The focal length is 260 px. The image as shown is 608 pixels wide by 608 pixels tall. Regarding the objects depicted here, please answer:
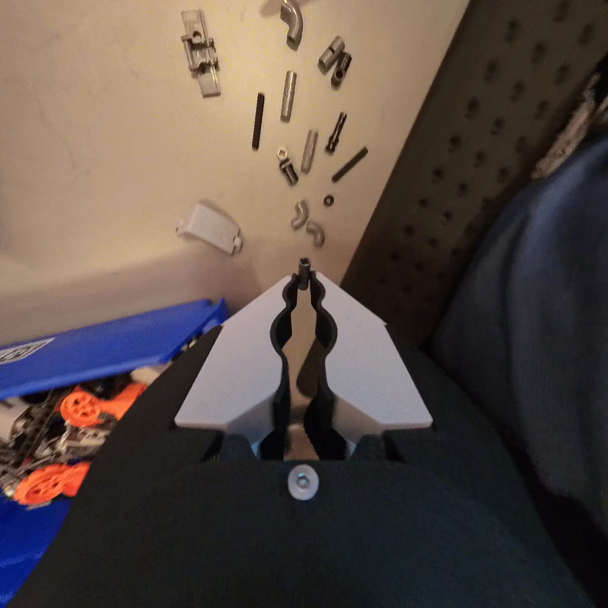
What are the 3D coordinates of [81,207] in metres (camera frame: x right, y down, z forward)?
(-0.154, -0.067, 0.180)

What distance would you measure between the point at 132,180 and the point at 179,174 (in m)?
0.032

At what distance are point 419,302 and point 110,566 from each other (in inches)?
9.09

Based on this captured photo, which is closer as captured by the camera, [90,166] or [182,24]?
[182,24]

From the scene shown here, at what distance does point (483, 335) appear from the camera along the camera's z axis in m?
0.174

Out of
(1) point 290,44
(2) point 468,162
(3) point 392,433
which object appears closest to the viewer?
(3) point 392,433

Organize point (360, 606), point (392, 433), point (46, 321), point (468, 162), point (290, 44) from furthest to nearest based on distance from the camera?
1. point (46, 321)
2. point (468, 162)
3. point (290, 44)
4. point (392, 433)
5. point (360, 606)

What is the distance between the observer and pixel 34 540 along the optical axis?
25.1cm

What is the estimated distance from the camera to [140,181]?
7.03 inches

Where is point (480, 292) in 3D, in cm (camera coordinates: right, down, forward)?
(12.2, -0.8, 17.8)

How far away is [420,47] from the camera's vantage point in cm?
16.9

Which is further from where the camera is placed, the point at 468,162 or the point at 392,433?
the point at 468,162

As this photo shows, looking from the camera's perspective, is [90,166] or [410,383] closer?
[410,383]

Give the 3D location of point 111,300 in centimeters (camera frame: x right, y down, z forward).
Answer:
(-15.4, -0.3, 20.9)

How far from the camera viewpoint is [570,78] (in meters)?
0.170

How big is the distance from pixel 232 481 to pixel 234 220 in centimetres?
18.1

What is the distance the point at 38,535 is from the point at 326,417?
0.376 metres

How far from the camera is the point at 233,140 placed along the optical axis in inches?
6.93

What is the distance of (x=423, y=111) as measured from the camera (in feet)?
0.586

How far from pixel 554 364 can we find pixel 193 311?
212mm

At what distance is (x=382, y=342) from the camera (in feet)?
0.287

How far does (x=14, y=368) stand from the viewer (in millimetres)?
148

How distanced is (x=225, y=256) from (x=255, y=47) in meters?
0.133
